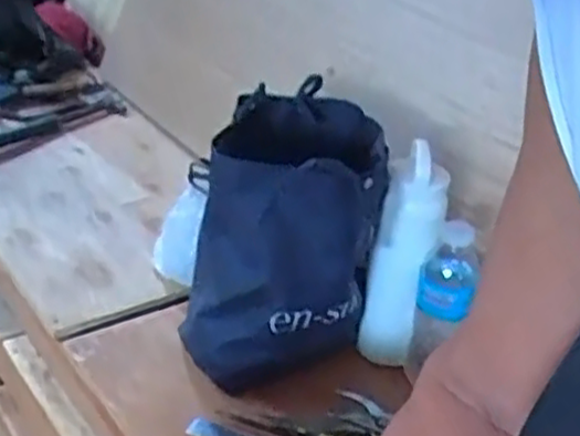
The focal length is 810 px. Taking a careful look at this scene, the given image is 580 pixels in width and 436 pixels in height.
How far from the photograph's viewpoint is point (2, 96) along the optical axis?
127.0 centimetres

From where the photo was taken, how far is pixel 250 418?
74.6 centimetres

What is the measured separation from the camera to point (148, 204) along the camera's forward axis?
1.103 metres

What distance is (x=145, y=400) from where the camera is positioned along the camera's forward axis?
75.4 centimetres

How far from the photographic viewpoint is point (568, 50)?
27.3 cm

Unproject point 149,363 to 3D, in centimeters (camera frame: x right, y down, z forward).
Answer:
(-13.8, 14.3, 79.3)

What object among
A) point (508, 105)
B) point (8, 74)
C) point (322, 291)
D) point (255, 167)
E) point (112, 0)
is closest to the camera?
point (255, 167)

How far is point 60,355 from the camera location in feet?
2.810

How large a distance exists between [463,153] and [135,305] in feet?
1.320

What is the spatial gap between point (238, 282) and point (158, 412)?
14.1 centimetres

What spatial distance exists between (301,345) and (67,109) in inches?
27.92

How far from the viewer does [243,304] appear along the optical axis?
748 millimetres

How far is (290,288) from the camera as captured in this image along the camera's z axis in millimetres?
738

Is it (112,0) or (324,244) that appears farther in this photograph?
(112,0)

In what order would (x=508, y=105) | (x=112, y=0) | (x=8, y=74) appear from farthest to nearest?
(x=112, y=0) > (x=8, y=74) > (x=508, y=105)

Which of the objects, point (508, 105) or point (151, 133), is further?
point (151, 133)

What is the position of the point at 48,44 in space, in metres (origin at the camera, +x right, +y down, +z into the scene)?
(-0.419, -0.299, 1.394)

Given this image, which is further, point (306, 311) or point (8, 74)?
point (8, 74)

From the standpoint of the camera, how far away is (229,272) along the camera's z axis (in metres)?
0.746

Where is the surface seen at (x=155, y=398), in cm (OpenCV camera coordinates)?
(-12.7, 17.0, 75.7)

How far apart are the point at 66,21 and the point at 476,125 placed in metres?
0.944

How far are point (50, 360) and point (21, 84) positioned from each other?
580 millimetres

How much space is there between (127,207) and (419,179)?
18.48 inches
